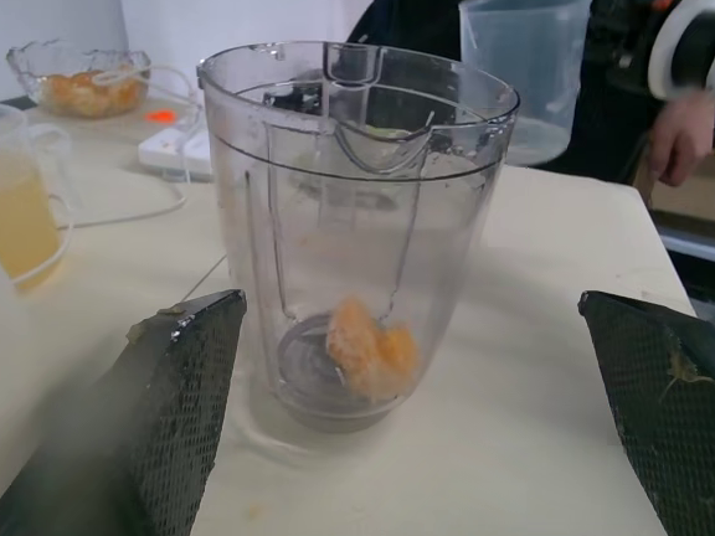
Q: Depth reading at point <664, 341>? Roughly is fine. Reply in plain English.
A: Maybe 3 in.
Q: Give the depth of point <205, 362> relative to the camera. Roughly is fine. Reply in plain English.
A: That's 3 in.
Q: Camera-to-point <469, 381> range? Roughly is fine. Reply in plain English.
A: The depth is 12 in.
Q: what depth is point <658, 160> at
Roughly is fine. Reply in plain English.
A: It's roughly 23 in from the lens.
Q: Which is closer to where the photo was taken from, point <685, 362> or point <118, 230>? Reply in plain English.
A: Should be point <685, 362>.
